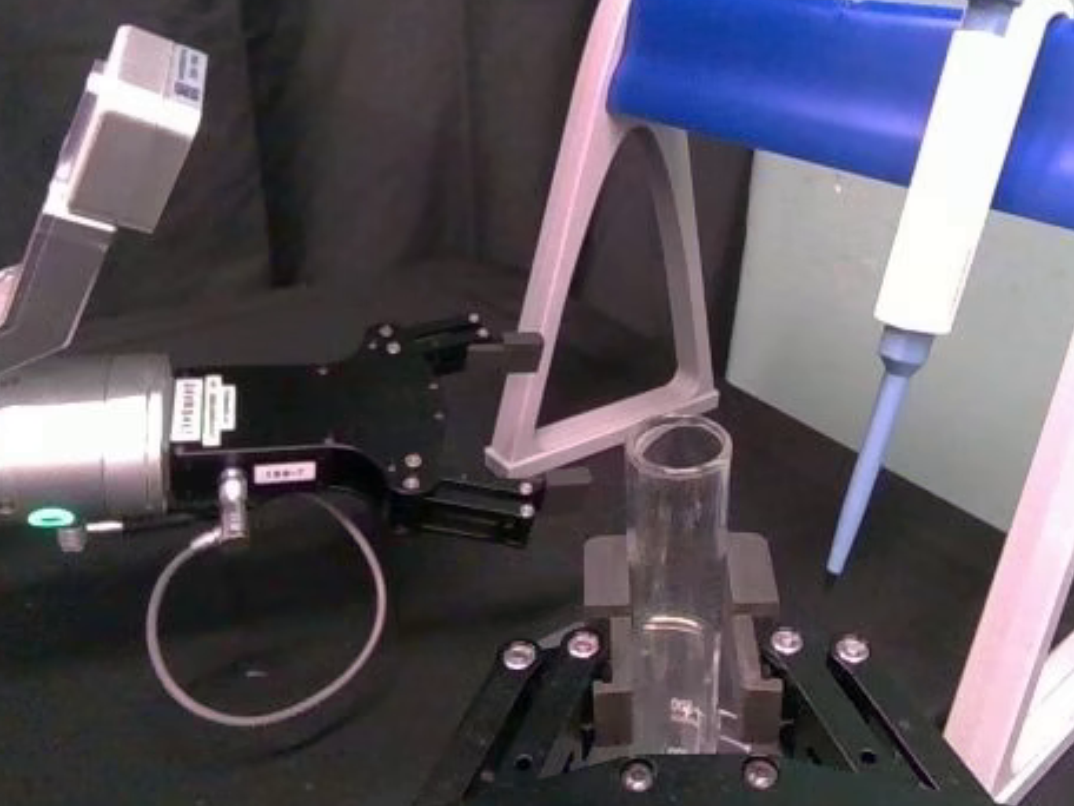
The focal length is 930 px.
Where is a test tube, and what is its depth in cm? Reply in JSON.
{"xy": [679, 677], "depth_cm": 14.4}
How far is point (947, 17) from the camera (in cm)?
34.9
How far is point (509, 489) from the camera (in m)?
0.347
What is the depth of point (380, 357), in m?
0.378
